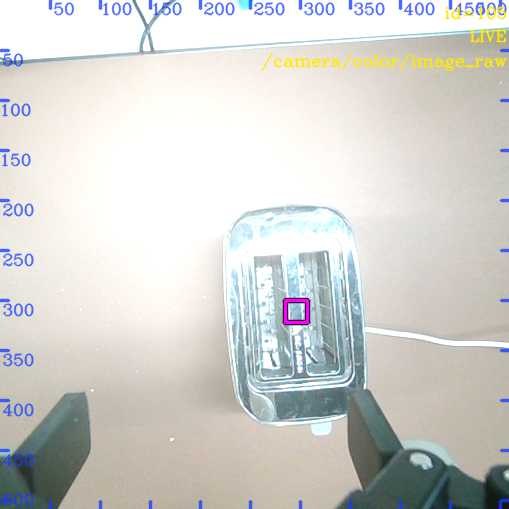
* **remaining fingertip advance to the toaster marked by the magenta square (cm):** 32
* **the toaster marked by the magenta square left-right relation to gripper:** right
